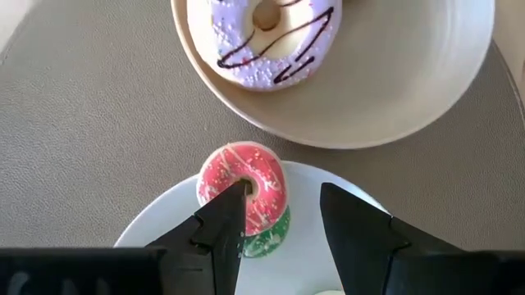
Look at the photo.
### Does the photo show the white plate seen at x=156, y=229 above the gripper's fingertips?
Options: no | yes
no

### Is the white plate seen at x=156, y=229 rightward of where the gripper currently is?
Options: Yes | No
No

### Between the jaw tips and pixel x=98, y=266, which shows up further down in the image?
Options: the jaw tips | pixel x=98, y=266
pixel x=98, y=266

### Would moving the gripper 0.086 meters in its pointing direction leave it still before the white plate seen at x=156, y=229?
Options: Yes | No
No

